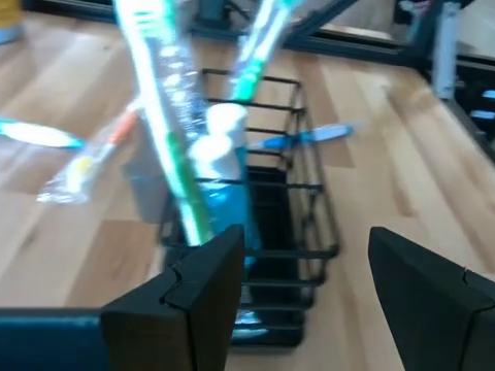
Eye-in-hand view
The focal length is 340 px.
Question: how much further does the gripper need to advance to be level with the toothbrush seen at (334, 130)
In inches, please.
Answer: Approximately 11.4 inches

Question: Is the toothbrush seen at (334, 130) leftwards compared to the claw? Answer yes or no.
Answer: No

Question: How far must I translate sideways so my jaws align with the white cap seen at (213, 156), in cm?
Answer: 4.1 centimeters left

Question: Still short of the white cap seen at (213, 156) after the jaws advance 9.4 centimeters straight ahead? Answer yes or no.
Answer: No

